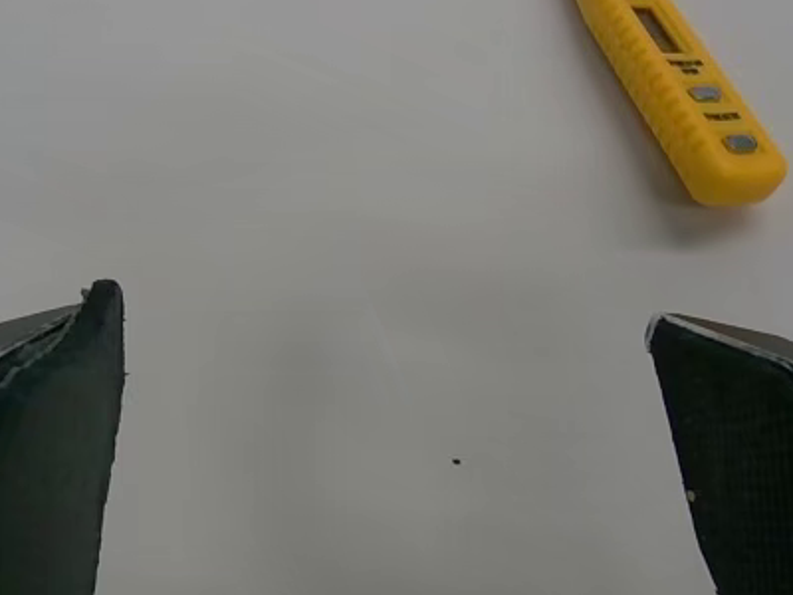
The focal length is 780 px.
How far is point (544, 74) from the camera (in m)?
0.204
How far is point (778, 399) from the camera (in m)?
0.072
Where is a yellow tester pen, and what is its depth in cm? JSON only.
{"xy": [728, 163], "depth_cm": 16.1}
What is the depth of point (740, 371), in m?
0.079
